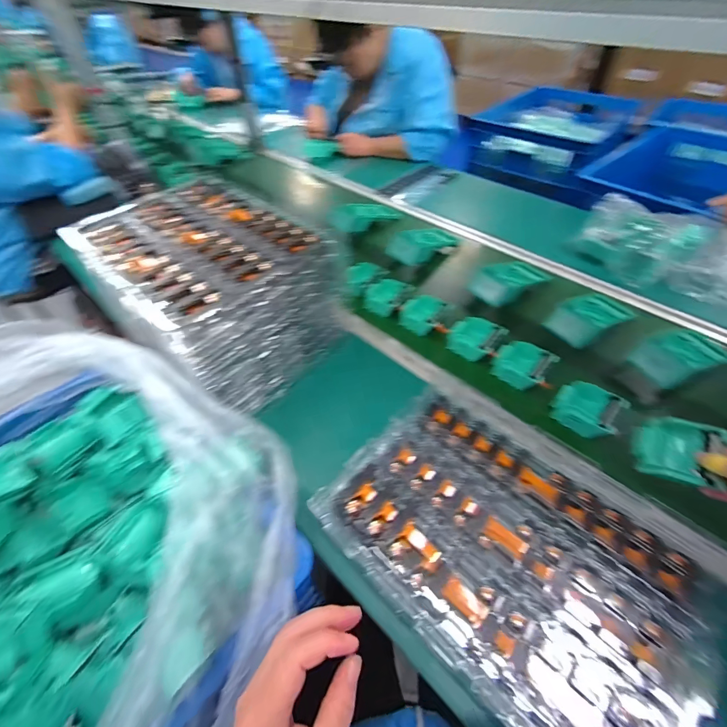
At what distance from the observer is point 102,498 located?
53.1 centimetres

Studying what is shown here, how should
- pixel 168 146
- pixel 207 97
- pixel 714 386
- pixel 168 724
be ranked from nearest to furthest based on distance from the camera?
pixel 168 724 < pixel 714 386 < pixel 168 146 < pixel 207 97

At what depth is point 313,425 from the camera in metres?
0.57

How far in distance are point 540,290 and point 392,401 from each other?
18.12 inches

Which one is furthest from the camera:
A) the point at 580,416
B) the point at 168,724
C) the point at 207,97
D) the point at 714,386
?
the point at 207,97

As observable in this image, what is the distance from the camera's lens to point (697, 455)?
0.44 m

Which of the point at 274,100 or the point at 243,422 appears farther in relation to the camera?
the point at 274,100

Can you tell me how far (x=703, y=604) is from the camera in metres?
0.36

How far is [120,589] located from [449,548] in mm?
410

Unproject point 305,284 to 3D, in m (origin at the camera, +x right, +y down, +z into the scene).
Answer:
(-0.082, -0.112, 0.503)

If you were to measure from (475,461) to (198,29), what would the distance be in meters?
2.31

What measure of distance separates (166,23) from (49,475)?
2.08 m

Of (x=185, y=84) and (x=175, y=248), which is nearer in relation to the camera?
(x=175, y=248)

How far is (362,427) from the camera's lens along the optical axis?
1.859 feet

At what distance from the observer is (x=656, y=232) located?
764mm

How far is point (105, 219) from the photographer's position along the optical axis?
0.58m

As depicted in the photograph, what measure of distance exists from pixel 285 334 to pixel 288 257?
10.9 cm

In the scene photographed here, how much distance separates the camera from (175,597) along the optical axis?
0.32m

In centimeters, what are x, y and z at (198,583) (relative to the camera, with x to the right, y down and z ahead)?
(-15.7, 20.9, 33.5)

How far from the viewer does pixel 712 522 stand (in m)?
0.48

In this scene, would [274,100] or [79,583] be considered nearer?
[79,583]

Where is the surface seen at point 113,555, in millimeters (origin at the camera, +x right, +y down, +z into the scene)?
(-301, 231, 424)

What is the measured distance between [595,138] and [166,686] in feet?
6.34
